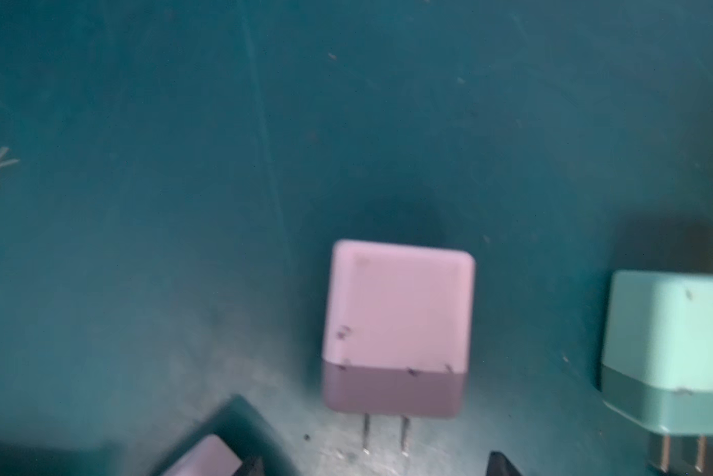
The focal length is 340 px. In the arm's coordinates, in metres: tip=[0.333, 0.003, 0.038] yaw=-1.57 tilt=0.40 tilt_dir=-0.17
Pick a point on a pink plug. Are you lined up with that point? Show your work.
Pink plug: pixel (397, 326)
Going straight down, the gripper lands at: (370, 402)
Gap right in the picture ≈ 0.006 m
Gap up in the picture ≈ 0.032 m
Picture right, in the arm's axes = (cos(yaw), sin(yaw)) = (cos(-1.57), sin(-1.57)) = (0.001, -1.000)
Picture up, in the arm's axes = (-sin(yaw), cos(yaw)) = (1.000, 0.001)
Move = gap right * picture right + gap up * picture up = 0.006 * (0.001, -1.000) + 0.032 * (1.000, 0.001) = (0.032, -0.006) m
Goal = tip + move = (0.333, 0.003) + (0.032, -0.006) = (0.365, -0.003) m
Distance to move = sqrt(0.032^2 + (-0.006)^2) = 0.033 m
Lined up (within 0.02 m)? 0.033 >= 0.02, so no
